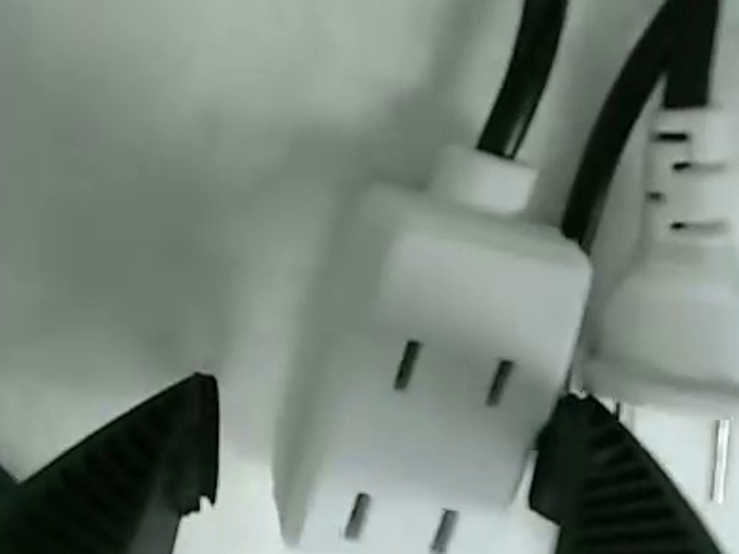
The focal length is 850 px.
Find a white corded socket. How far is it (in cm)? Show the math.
Position in the image: (442, 332)
Edges: (307, 328), (556, 396)
Size in the image = √((556 − 307)² + (396 − 328)²) = 258 px
Real size ≈ 3.8 cm
Depth = focal length × real size ÷ size in the image = 850 × 3.8 ÷ 258 = 12.5 cm
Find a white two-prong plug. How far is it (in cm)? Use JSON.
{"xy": [679, 342], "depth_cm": 12.6}
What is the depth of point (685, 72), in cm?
11.7
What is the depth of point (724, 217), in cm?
12.3
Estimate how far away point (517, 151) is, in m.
0.119
